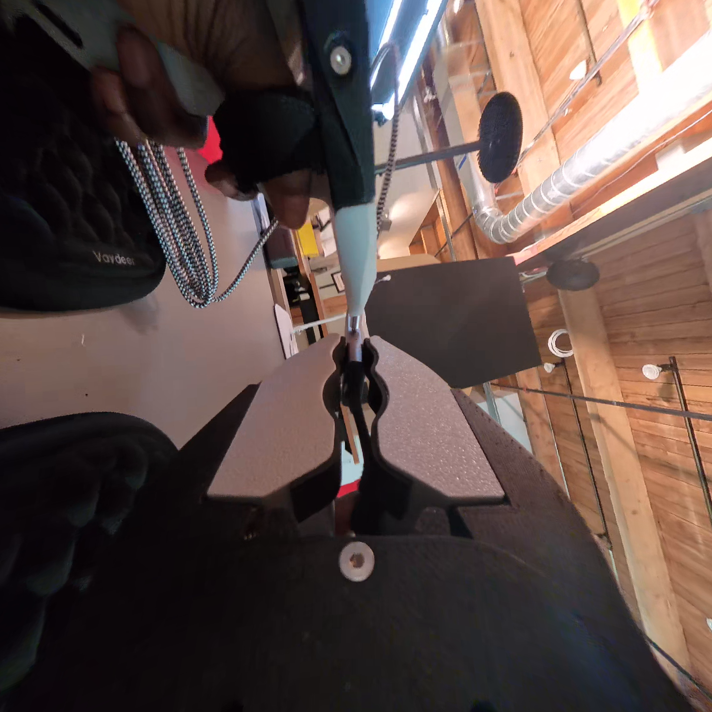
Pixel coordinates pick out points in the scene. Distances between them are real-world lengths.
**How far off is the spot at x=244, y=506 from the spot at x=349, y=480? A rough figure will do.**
~503 cm

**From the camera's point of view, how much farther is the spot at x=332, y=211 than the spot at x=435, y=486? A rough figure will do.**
~4 cm

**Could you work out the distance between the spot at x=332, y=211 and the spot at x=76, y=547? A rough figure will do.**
~13 cm

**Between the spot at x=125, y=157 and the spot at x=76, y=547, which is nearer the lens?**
The spot at x=76, y=547

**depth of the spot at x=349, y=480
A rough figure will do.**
~470 cm

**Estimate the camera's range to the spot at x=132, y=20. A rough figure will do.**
~9 cm

